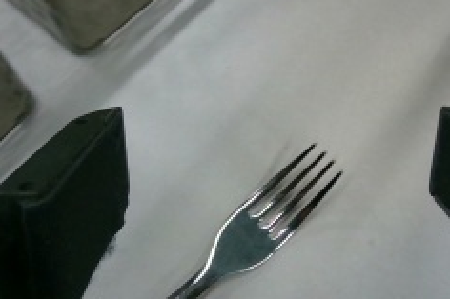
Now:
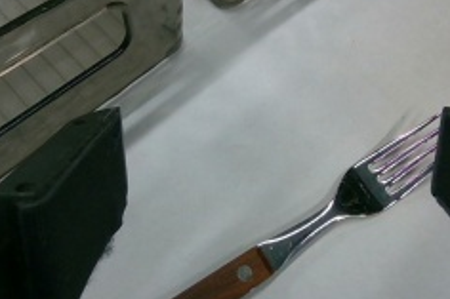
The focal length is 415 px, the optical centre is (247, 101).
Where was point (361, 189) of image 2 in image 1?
[240, 240]
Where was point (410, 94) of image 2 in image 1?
[293, 119]
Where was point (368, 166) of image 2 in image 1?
[248, 212]
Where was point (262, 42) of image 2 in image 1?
[127, 87]
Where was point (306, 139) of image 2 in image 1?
[180, 192]
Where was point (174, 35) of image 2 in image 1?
[16, 102]
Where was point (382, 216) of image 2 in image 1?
[265, 266]
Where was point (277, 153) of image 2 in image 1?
[148, 214]
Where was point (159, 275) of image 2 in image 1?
out of view
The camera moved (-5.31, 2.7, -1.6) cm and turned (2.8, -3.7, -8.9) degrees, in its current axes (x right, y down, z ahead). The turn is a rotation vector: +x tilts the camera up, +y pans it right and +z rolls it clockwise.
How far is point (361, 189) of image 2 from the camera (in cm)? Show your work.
Same point in image 1: (240, 240)
Lens distortion: small
With the camera's turn undone = (240, 240) rotated by (-2.8, 3.7, 8.9) degrees = (243, 262)
Parallax in x = 243 - 361 = -118 px
Pixels from centre = 243 - 247 = -4 px
Depth = (focal length * move right - pixels from centre * move ahead) / parallax = (415 * (-5.31) - (-4) * (-1.6)) / (-118) = (-2203.65 - 6.4) / (-118) = -2210.05 / (-118) = 18.7 cm
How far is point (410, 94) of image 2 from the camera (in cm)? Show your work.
Same point in image 1: (293, 119)
Lens distortion: small
With the camera's turn undone = (293, 119) rotated by (-2.8, 3.7, 8.9) degrees = (316, 149)
Parallax in x = 316 - 410 = -94 px
Pixels from centre = 316 - 247 = 69 px
Depth = (focal length * move right - pixels from centre * move ahead) / parallax = (415 * (-5.31) - 69 * (-1.6)) / (-94) = (-2203.65 - (-110.4)) / (-94) = -2093.25 / (-94) = 22.3 cm
